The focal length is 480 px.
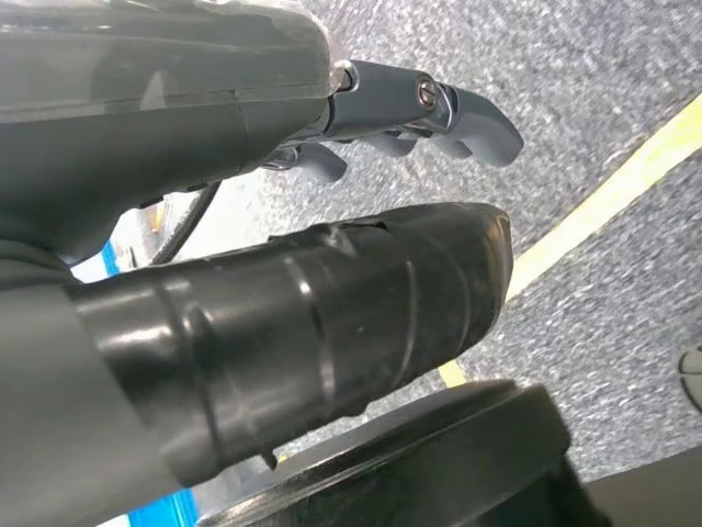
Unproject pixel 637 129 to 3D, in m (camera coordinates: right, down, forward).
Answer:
(0.167, -0.078, 0.262)

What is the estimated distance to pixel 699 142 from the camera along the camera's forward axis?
239 millimetres

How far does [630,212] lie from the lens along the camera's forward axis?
0.272 metres

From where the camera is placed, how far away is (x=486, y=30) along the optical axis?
0.327m

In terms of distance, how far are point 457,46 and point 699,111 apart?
0.567 ft

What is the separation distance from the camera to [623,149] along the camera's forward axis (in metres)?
0.269

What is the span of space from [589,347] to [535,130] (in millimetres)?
151

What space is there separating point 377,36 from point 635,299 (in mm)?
294

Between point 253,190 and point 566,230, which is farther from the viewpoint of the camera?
point 253,190

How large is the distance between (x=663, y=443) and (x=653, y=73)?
0.729 feet

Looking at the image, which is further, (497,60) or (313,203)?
(313,203)

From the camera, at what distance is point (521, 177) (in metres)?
0.324

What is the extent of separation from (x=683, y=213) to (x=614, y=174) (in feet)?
0.149

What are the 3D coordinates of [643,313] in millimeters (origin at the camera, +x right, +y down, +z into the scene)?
(179, 31, 275)

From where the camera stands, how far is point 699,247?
24.7cm

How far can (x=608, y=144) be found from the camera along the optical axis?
0.276m

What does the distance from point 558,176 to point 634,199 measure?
5.1cm

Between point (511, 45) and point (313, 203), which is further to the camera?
point (313, 203)

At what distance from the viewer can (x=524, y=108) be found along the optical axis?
31.4 centimetres

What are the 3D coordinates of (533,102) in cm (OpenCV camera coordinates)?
(12.2, -10.8, 30.8)

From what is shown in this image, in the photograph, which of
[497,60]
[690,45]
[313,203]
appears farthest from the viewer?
[313,203]

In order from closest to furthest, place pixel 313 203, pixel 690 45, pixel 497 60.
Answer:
1. pixel 690 45
2. pixel 497 60
3. pixel 313 203

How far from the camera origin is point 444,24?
353 mm
